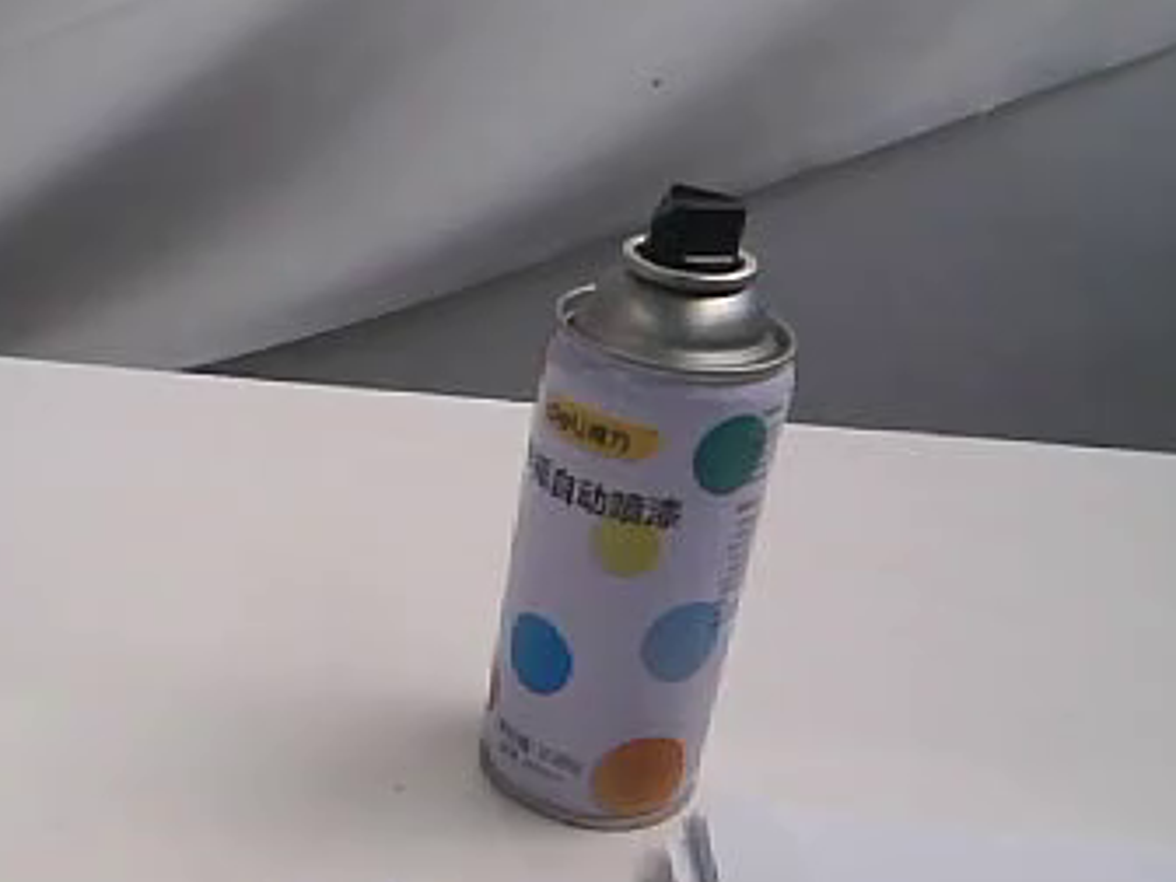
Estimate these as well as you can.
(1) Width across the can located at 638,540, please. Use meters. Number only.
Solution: 0.059
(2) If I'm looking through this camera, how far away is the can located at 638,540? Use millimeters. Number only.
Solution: 413
